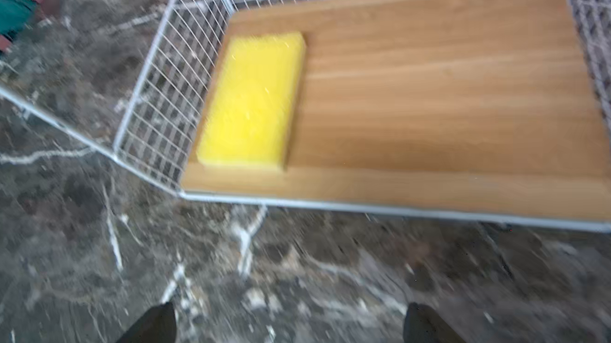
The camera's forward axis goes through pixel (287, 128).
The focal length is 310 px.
What translation vector, in inches, points from the camera to the yellow sponge? Axes: x right, y down, z forward.
(-1.2, -0.4, 9.5)
